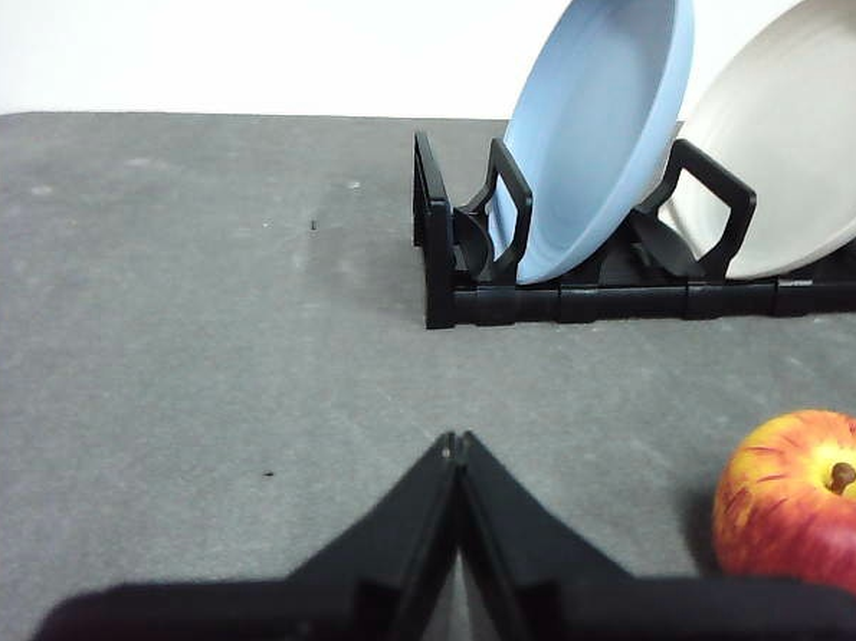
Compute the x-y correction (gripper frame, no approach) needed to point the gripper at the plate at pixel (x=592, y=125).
Right by 0.084 m and up by 0.043 m.

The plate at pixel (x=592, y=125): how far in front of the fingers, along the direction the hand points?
0.308 m.

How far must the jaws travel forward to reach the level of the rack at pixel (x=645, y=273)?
0.304 m.

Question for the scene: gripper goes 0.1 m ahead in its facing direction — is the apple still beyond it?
No.

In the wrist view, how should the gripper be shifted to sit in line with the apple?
Right by 0.110 m and down by 0.048 m.

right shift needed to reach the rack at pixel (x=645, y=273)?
Yes.

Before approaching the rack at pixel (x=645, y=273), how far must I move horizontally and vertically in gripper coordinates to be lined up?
Right by 0.126 m and down by 0.051 m.

